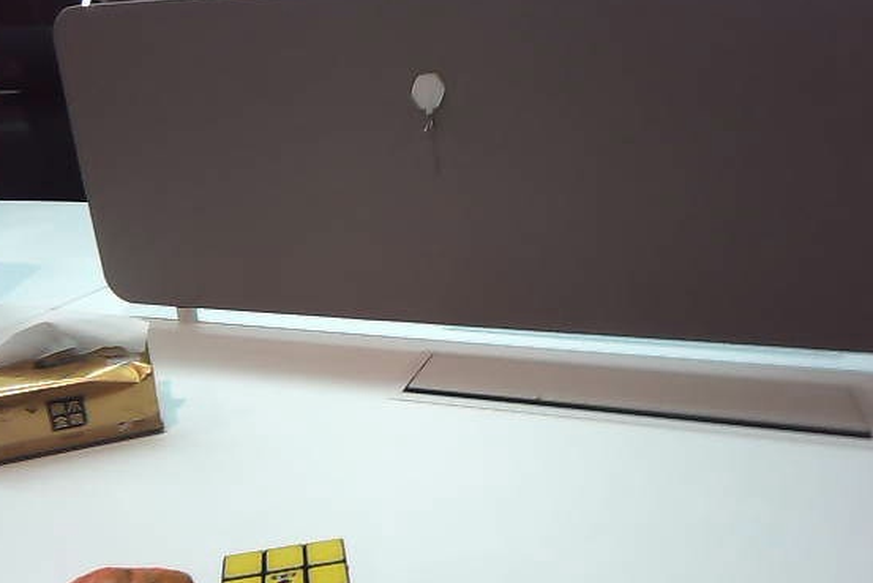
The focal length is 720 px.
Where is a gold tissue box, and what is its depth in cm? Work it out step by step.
Position in the image: (54, 405)
Opposite edges: (51, 356), (69, 448)
Size in the image = √((69 - 51)² + (448 - 356)²) = 94 px
Physical size ≈ 7.6 cm
Distance from the camera = focal length · physical size / size in the image = 720 · 7.6 / 94 = 58.2 cm
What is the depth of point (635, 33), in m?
0.589
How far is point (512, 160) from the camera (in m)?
0.658
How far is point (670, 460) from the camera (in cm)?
51.8
